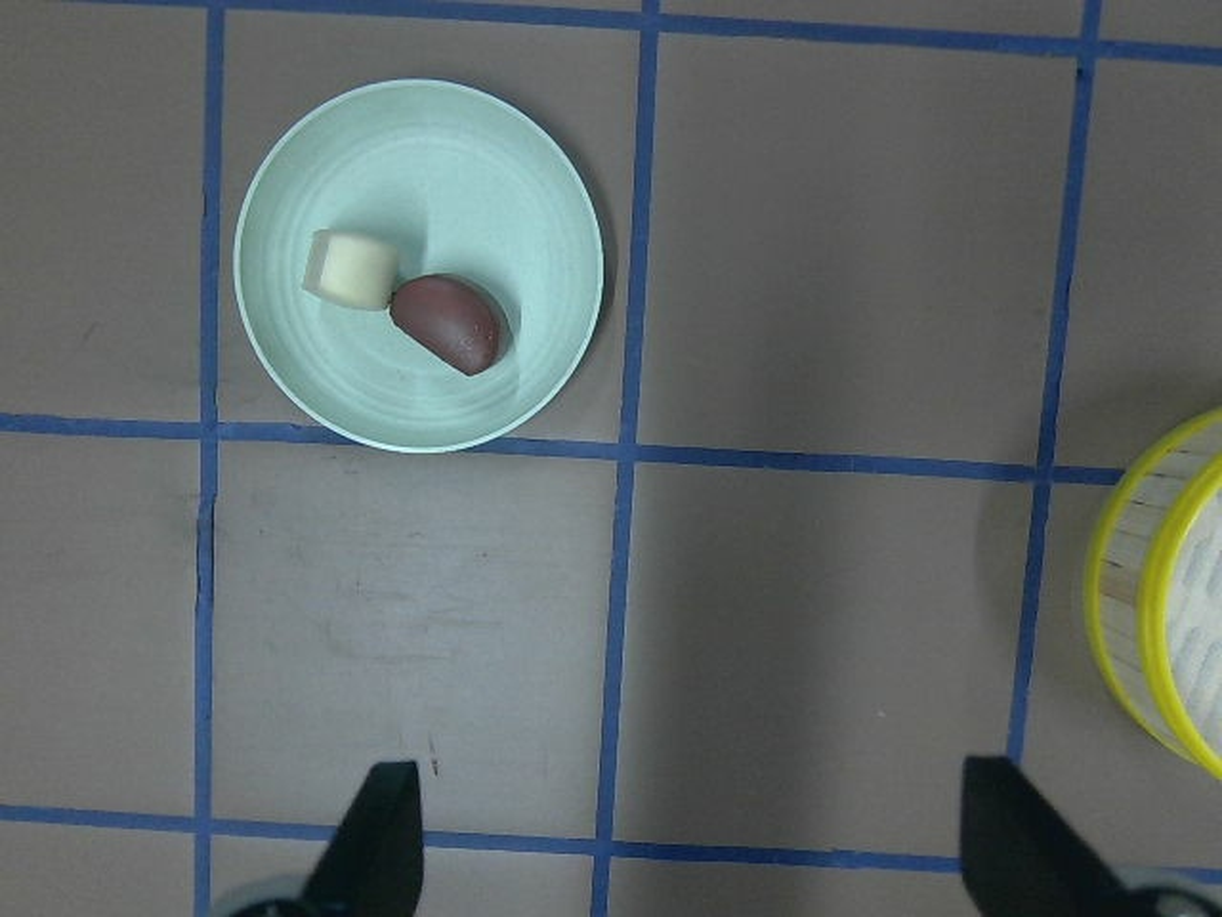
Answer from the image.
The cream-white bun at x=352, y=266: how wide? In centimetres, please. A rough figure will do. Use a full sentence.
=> Measured across, the cream-white bun at x=352, y=266 comes to 4 cm.
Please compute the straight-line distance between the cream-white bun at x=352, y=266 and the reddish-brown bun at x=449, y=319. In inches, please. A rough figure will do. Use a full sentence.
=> The reddish-brown bun at x=449, y=319 lies at a distance from the cream-white bun at x=352, y=266 of about 2 in.
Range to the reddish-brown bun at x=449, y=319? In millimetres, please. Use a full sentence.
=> From the viewpoint of this photo, the reddish-brown bun at x=449, y=319 is 464 mm away.
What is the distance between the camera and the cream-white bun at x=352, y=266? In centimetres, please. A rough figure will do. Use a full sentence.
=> The cream-white bun at x=352, y=266 appears at a camera distance of 45 cm.
